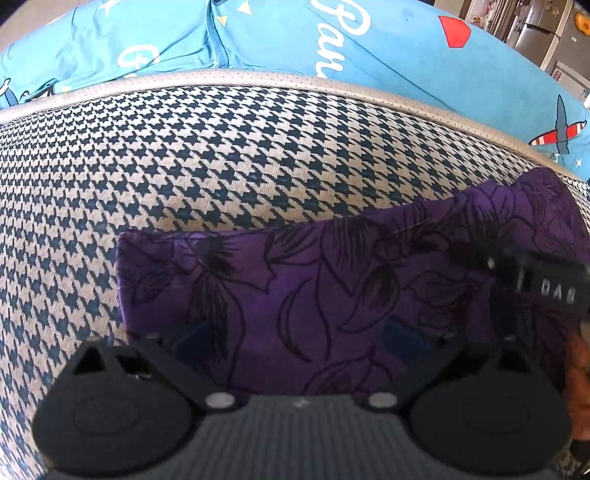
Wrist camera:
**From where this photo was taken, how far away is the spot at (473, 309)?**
172 mm

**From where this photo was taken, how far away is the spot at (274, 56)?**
305 mm

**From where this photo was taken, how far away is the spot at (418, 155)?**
277 mm

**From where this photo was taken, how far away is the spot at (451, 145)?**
301 mm

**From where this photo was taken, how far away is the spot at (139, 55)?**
282 mm

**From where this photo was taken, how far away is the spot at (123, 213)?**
205 mm

